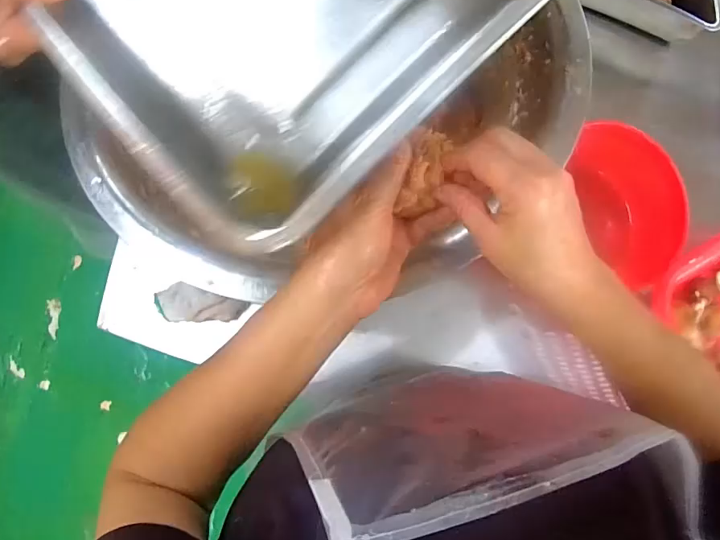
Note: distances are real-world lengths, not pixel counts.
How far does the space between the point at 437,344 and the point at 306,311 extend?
0.305m

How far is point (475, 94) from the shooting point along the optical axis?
56.1cm

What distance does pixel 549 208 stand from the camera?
267 mm

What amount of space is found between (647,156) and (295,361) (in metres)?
0.464

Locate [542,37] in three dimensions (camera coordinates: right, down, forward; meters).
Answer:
(0.189, -0.241, 0.450)

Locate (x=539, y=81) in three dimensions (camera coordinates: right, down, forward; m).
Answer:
(0.182, -0.192, 0.455)

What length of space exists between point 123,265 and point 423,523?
49.4cm

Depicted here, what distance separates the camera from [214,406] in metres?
0.297

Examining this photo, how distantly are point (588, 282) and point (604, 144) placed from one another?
310 millimetres

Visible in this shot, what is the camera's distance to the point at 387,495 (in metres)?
0.223

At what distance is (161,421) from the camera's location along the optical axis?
0.295 meters

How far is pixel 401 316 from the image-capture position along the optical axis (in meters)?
0.578

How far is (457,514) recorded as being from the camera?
204mm

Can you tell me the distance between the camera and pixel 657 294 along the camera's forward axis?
16.69 inches

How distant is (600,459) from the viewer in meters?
0.202

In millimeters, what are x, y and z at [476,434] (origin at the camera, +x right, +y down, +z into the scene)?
(61, 91, 254)
